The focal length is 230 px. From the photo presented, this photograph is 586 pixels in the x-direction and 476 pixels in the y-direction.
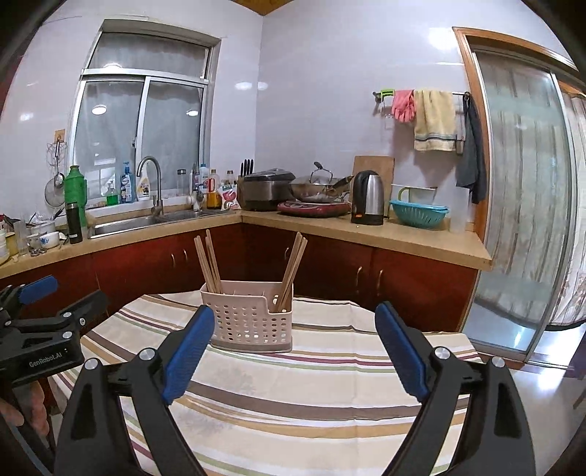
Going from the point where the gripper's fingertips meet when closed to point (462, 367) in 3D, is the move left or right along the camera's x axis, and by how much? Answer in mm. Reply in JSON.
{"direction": "right", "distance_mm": 67}

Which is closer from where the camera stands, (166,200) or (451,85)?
(451,85)

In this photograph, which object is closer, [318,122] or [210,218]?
[210,218]

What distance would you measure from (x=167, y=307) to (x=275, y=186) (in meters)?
0.89

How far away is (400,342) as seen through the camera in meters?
0.09

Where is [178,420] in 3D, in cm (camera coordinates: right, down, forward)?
(-19.1, 28.8, 25.1)

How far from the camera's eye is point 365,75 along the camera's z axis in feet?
3.54

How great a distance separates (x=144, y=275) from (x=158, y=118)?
1.26 metres

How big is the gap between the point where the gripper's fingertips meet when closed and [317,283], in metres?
0.81

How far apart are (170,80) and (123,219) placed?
3.686ft

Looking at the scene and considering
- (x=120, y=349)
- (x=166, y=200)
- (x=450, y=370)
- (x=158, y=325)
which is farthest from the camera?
(x=166, y=200)

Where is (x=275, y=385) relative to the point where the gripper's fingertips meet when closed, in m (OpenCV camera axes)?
(-0.035, 0.222, 0.233)

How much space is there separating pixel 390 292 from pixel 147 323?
2.575 ft

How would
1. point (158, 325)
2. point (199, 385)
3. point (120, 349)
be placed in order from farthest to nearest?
point (158, 325) → point (120, 349) → point (199, 385)

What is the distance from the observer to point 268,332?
1.437 feet

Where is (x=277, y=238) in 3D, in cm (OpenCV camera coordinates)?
(-7.5, -4.0, 104.2)

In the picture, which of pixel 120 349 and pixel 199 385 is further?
pixel 120 349

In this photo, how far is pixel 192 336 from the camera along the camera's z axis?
91mm

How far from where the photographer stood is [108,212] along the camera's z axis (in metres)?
1.02

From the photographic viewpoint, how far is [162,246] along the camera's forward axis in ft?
2.82

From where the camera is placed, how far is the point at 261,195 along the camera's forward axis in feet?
4.10

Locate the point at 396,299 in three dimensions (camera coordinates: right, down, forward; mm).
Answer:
(361, 184, 723)

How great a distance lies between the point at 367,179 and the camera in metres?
0.86

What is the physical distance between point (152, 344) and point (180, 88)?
1.89 meters

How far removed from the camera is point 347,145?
1.30 metres

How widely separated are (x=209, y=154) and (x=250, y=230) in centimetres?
83.5

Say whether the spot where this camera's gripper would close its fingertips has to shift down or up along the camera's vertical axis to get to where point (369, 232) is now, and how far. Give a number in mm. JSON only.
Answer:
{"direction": "up", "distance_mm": 91}
